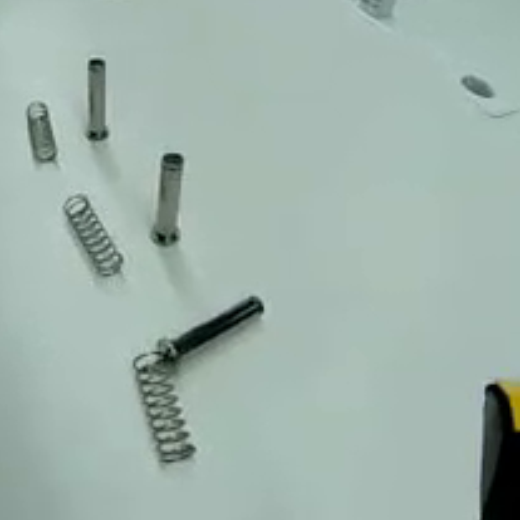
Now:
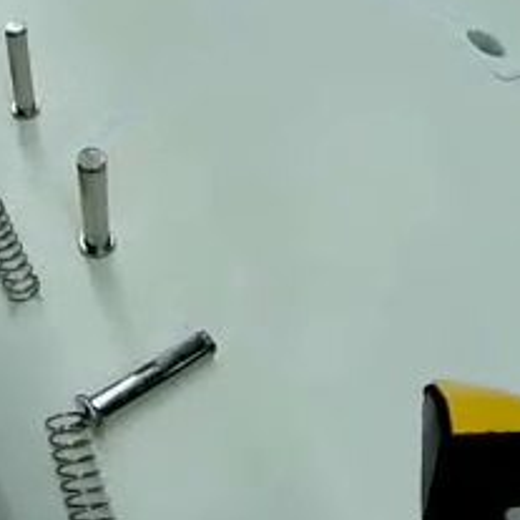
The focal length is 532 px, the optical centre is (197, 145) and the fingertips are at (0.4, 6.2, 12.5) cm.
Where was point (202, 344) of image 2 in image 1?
[253, 303]
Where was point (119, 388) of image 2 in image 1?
[191, 335]
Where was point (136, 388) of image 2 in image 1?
[205, 334]
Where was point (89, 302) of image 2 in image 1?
[161, 277]
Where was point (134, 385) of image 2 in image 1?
[203, 333]
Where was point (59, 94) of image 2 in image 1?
[124, 122]
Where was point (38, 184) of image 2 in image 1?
[114, 189]
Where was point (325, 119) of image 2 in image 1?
[344, 147]
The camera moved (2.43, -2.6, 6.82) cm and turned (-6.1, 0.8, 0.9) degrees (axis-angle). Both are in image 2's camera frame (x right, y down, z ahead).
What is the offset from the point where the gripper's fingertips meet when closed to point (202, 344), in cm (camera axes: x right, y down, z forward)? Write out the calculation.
Same point in image 1: (253, 303)
Lens distortion: small
Without the rotation = (253, 303) rotated by (6.1, -0.8, -0.9) degrees = (246, 242)
Parallax in y = 242 − 344 = -102 px
Pixels from centre = 242 − 145 = 97 px
Depth = (focal length × move down − pixels from centre × move ahead) ÷ parallax = (532 × (-2.6) − 97 × 6.82) ÷ (-102) = (-1383.2 − 661.54) ÷ (-102) = -2044.74 ÷ (-102) = 20.0 cm
Right of the camera ≈ 0.2 cm
Down from the camera ≈ 7.9 cm
From the fingertips = (right, down, depth) − fingertips = (0.2, 7.9, 20.0) − (0.4, 6.2, 12.5) = (-0.2, 1.7, 7.5) cm
Between the fingers? no
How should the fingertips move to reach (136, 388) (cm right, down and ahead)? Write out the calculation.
Same point in image 1: (205, 334)
Lens distortion: too large to triangulate
Estimated depth ≈ 18.6 cm
Right of the camera ≈ -2.3 cm
Down from the camera ≈ 9.2 cm
From the fingertips = (right, down, depth) − fingertips = (-2.3, 9.2, 18.6) − (0.4, 6.2, 12.5) = (-2.7, 3.0, 6.1) cm
Between the fingers? no
